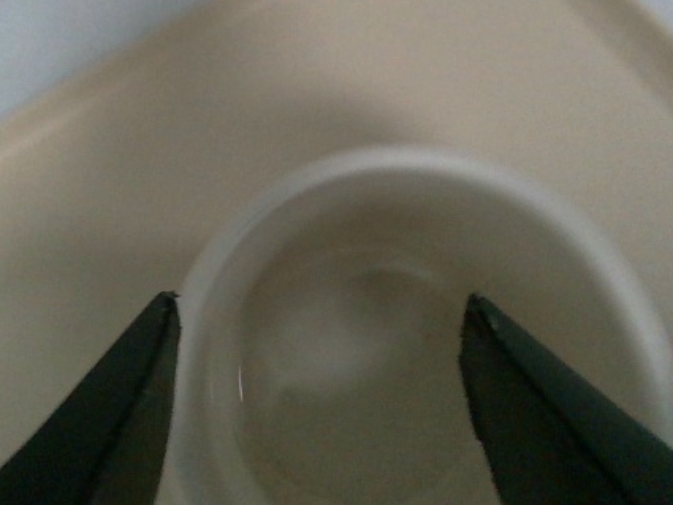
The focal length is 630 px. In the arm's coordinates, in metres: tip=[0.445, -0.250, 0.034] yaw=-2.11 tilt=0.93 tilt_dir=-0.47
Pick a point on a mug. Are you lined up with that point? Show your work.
Mug: pixel (379, 394)
Spot straight below the gripper: (304, 363)
Offset right in the image ≈ 0.022 m
Offset up in the image ≈ -0.009 m
Image right, in the arm's axes = (cos(yaw), sin(yaw)) = (cos(-2.11), sin(-2.11)) = (-0.513, -0.858)
Image up, in the arm's axes = (-sin(yaw), cos(yaw)) = (0.858, -0.513)
Move = offset right · image right + offset up · image up = 0.022 · (-0.513, -0.858) + (-0.009) · (0.858, -0.513) = (-0.019, -0.014) m
New position = tip + move = (0.445, -0.250) + (-0.019, -0.014) = (0.426, -0.264) m
Distance to move = √((-0.019)² + (-0.014)²) = 0.024 m
Lined up (within 0.02 m)? 0.024 ≥ 0.02, so no
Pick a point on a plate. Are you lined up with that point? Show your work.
Plate: pixel (43, 189)
Spot straight below the gripper: (304, 363)
Offset right in the image ≈ -0.093 m
Offset up in the image ≈ 0.060 m
Image right, in the arm's axes = (cos(yaw), sin(yaw)) = (cos(-2.11), sin(-2.11)) = (-0.513, -0.858)
Image up, in the arm's axes = (-sin(yaw), cos(yaw)) = (0.858, -0.513)
Move = offset right · image right + offset up · image up = -0.093 · (-0.513, -0.858) + 0.060 · (0.858, -0.513) = (0.099, 0.049) m
New position = tip + move = (0.445, -0.250) + (0.099, 0.049) = (0.544, -0.201) m
Distance to move = √(0.099² + 0.049²) = 0.110 m
Lined up (within 0.02 m)? 0.110 ≥ 0.02, so no
